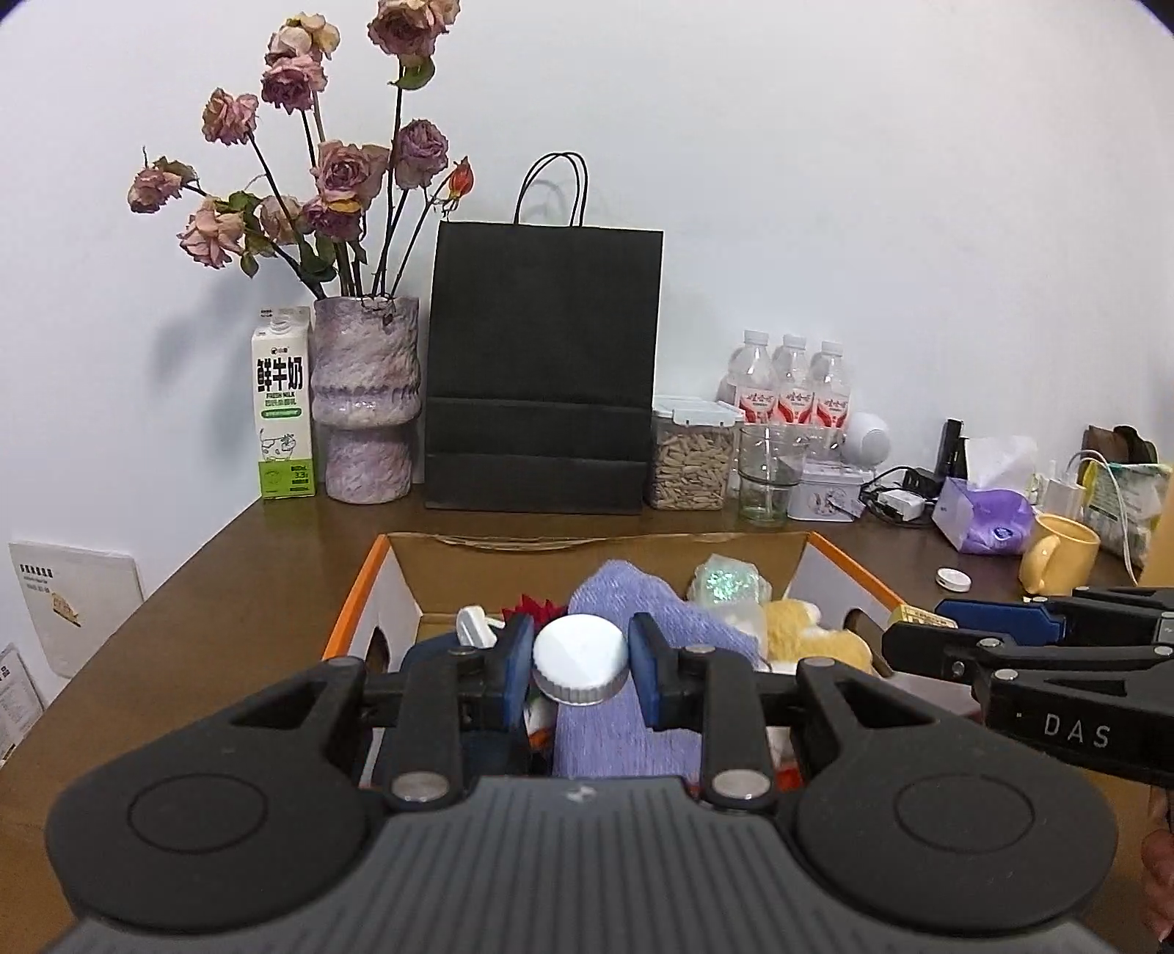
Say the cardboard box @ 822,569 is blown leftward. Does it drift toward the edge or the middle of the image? the middle
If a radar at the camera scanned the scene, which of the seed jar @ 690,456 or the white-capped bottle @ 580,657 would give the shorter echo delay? the white-capped bottle
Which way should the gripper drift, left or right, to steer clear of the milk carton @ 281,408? right
